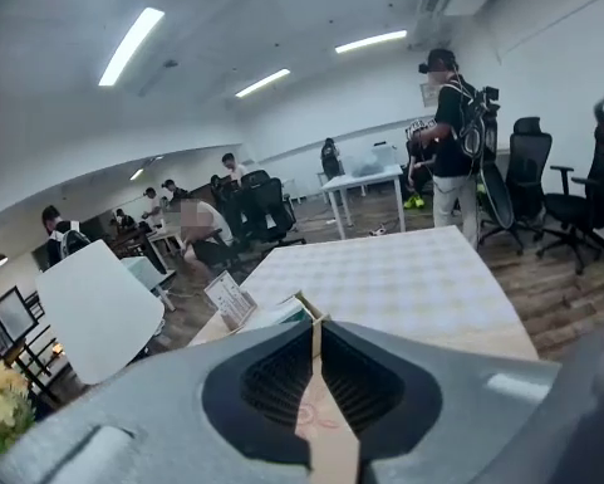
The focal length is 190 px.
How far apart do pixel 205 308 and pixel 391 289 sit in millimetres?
2153

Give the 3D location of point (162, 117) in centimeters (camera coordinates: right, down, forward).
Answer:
(-284.2, -239.7, 293.4)

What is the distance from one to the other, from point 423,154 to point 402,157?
1947 mm

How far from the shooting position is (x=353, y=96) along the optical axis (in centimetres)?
362.6

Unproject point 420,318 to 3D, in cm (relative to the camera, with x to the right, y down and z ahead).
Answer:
(24.6, 16.7, 34.4)

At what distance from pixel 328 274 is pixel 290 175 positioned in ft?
16.462

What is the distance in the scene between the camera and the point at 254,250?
9.833 feet

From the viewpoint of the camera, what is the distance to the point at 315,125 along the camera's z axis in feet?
13.990

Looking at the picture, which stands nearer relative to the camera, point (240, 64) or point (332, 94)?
point (240, 64)

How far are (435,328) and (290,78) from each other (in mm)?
5409

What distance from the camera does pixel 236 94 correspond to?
3.192 m

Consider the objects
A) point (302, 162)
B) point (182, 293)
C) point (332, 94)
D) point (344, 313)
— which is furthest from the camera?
point (302, 162)

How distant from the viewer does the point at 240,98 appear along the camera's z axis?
435.1 centimetres

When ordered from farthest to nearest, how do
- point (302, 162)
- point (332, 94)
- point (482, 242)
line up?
point (302, 162)
point (332, 94)
point (482, 242)

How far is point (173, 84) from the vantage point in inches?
106.04

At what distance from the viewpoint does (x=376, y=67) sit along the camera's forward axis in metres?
3.105

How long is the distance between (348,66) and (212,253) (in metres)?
4.765

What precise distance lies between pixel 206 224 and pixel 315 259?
5.323 feet

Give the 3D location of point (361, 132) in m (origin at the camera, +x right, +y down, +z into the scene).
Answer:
(1.397, -2.666, 4.045)

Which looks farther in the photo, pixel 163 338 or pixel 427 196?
pixel 427 196

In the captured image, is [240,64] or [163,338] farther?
[240,64]

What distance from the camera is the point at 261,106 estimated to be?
4353 mm

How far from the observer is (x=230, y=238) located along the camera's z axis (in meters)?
2.170
